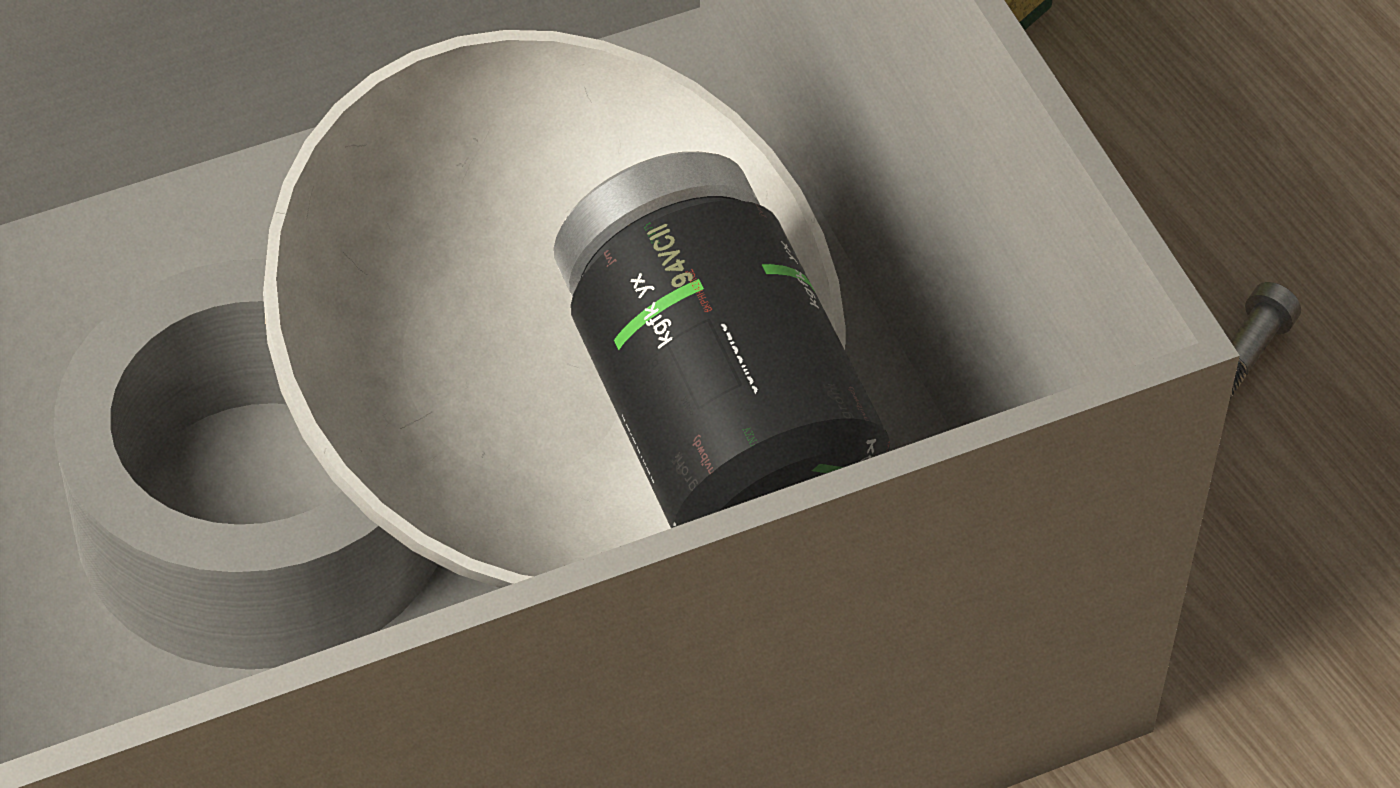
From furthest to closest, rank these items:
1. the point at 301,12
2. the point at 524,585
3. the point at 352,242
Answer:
the point at 301,12 > the point at 352,242 > the point at 524,585

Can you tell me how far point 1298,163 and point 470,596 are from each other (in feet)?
0.981

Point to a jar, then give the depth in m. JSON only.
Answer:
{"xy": [710, 336], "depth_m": 0.890}

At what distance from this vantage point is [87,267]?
3.481 ft

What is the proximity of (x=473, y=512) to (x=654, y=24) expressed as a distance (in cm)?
23.1

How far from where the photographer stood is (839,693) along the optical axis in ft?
2.896

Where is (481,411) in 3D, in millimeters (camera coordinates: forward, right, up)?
(968, -60, -5)

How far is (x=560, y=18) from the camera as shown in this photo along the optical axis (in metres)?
1.105

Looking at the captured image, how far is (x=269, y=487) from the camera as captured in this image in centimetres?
101.4

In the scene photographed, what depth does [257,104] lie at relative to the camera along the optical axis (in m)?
1.077

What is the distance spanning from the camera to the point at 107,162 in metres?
1.069

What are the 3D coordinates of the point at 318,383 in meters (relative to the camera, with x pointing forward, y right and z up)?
(0.940, -0.101, 0.003)

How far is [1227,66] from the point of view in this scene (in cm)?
112.2

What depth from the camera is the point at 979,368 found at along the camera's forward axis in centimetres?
99.0

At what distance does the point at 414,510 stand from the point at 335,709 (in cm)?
15.3

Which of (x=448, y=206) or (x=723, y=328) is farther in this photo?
(x=448, y=206)

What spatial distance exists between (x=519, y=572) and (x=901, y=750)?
0.110 metres

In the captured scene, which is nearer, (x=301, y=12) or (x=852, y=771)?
(x=852, y=771)
